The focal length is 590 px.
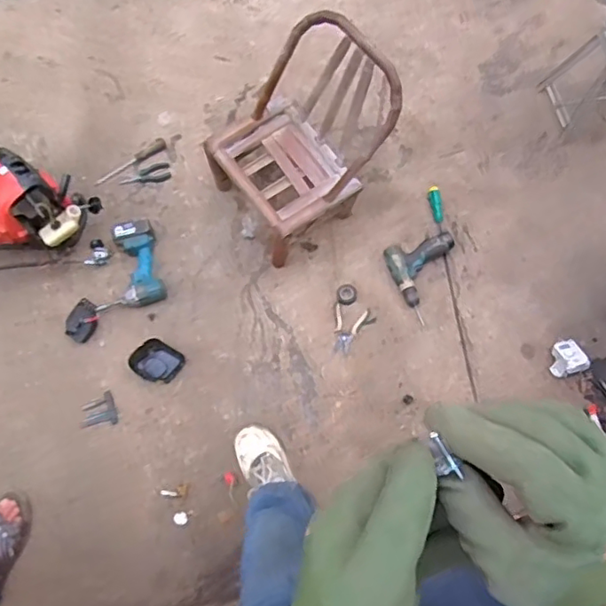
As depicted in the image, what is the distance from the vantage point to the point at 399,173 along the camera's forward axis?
1.779 m

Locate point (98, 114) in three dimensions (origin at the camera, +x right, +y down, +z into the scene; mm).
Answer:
(-644, -594, 1861)

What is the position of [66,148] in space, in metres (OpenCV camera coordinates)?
(-0.726, -0.473, 1.814)

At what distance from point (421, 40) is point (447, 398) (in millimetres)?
1214

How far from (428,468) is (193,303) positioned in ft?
4.631

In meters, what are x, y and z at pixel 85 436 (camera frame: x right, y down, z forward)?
(-0.556, 0.341, 1.501)

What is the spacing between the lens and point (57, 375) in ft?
5.159

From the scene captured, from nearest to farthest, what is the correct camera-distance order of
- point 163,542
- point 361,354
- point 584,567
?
1. point 584,567
2. point 163,542
3. point 361,354

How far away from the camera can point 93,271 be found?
1.683m

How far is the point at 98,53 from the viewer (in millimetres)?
1929

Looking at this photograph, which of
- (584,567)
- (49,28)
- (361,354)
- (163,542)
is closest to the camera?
(584,567)

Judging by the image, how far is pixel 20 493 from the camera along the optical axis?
56.85 inches

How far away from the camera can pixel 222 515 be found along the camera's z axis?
1.430m

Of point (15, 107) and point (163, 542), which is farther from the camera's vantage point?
point (15, 107)

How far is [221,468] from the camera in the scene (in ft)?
4.828

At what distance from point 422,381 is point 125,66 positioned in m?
1.366

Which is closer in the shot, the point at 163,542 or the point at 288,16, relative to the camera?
the point at 163,542

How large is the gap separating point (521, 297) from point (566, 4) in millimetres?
1129

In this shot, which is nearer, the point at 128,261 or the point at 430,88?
the point at 128,261

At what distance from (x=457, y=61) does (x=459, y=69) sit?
26 mm

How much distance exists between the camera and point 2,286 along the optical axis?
163.0cm

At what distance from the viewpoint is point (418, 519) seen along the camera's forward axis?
10.37 inches

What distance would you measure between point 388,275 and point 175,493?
810 mm
